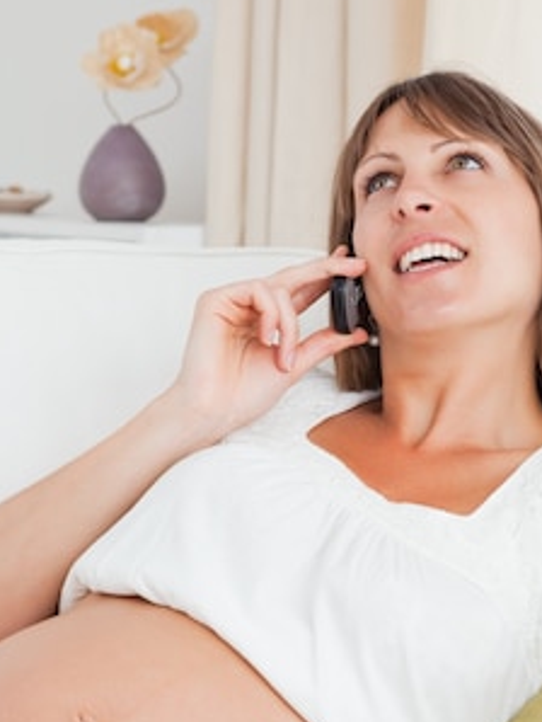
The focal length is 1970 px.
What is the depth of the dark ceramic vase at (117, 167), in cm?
344.9
